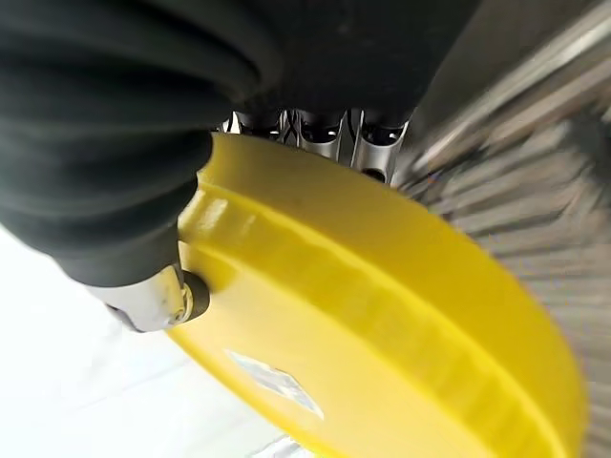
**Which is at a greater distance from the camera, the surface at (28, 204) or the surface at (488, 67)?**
The surface at (488, 67)

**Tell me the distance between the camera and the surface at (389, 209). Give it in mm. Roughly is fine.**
75 mm

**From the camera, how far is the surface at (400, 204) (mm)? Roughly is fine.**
77 mm

